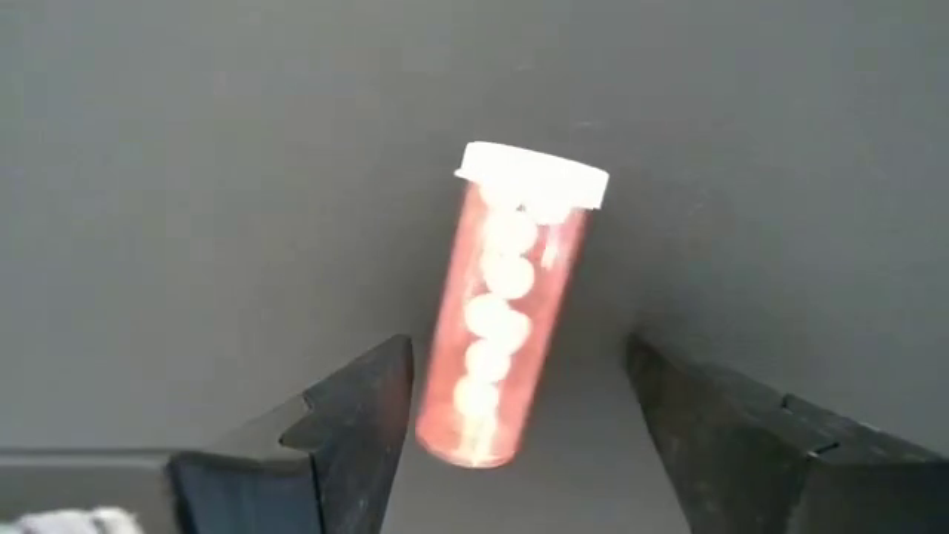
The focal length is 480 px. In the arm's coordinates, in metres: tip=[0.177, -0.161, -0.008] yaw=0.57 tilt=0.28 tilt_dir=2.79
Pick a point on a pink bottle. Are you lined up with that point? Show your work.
Pink bottle: at (504, 310)
Where the gripper would land: (522, 350)
Offset right in the image ≈ -0.002 m
Offset up in the image ≈ 0.013 m
Image right, in the arm's axes = (cos(yaw), sin(yaw)) = (cos(0.57), sin(0.57)) = (0.842, 0.540)
Image up, in the arm's axes = (-sin(yaw), cos(yaw)) = (-0.540, 0.842)
Move = offset right × image right + offset up × image up = -0.002 × (0.842, 0.540) + 0.013 × (-0.540, 0.842) = (-0.009, 0.010) m
Target = tip + move = (0.177, -0.161) + (-0.009, 0.010) = (0.168, -0.151) m
Distance to move = √((-0.009)² + 0.010²) = 0.013 m
Lined up (within 0.02 m)? 0.013 < 0.02, so yes
